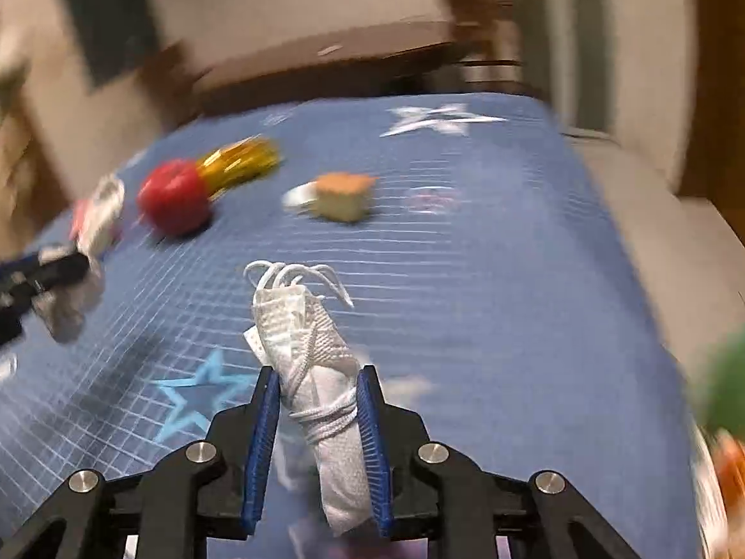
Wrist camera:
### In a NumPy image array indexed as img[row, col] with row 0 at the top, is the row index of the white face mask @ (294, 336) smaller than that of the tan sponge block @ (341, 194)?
no

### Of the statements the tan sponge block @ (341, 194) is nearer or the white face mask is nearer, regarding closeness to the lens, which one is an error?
the tan sponge block is nearer

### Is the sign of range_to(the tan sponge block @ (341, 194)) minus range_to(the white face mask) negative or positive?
positive

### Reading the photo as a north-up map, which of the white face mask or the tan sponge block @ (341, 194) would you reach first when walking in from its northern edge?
the tan sponge block

